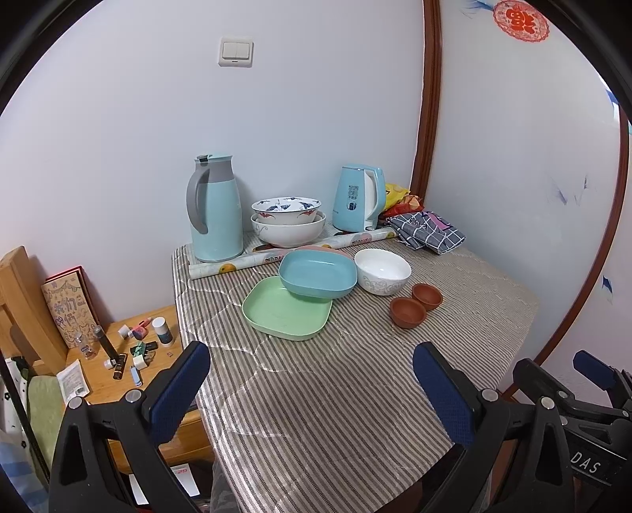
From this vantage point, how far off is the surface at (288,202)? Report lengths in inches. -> 27.0 inches
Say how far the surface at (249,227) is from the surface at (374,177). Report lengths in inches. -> 15.3 inches
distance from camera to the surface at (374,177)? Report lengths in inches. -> 25.0 inches
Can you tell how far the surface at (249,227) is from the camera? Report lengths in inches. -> 27.0 inches
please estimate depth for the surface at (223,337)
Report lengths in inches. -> 14.2 inches
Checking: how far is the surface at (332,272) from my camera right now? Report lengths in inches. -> 19.2 inches
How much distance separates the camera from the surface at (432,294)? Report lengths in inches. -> 18.5 inches
